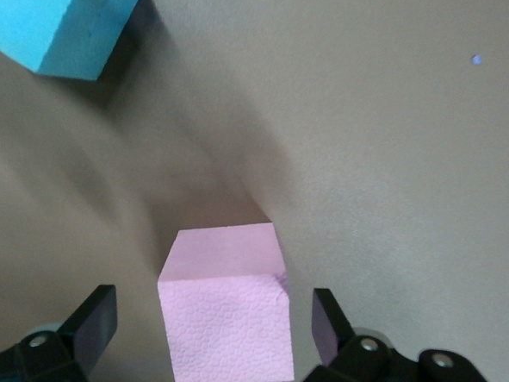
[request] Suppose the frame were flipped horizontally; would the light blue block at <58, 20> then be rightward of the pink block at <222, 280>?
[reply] yes
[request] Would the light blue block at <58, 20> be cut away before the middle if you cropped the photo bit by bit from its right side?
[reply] no
